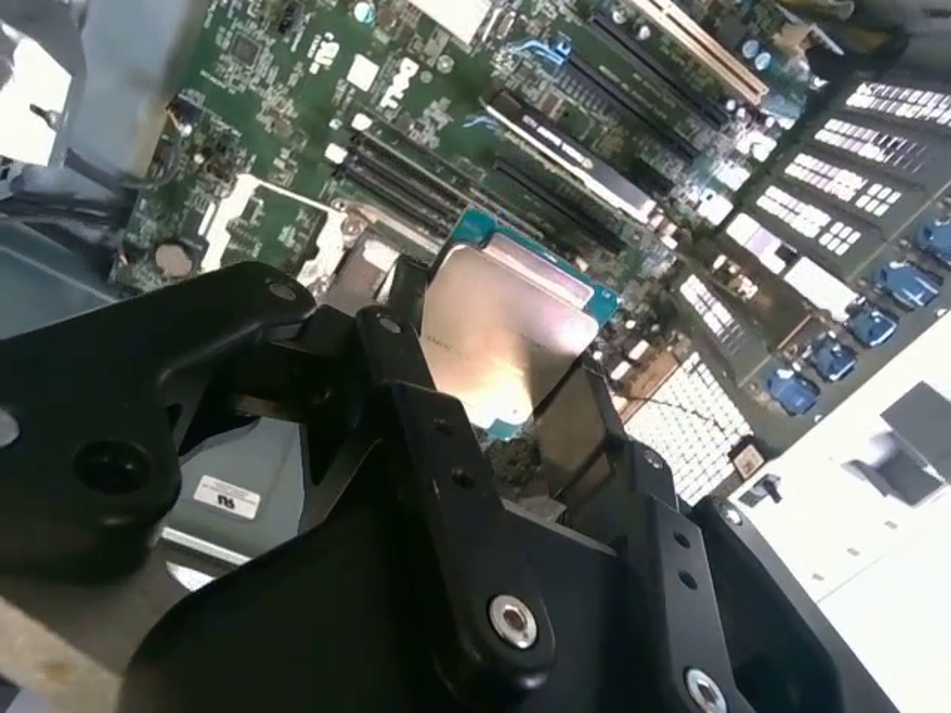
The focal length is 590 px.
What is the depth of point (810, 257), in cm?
26.9
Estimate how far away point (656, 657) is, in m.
0.068
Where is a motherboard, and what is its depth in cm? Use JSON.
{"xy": [332, 119], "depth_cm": 30.5}
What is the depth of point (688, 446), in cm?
30.6
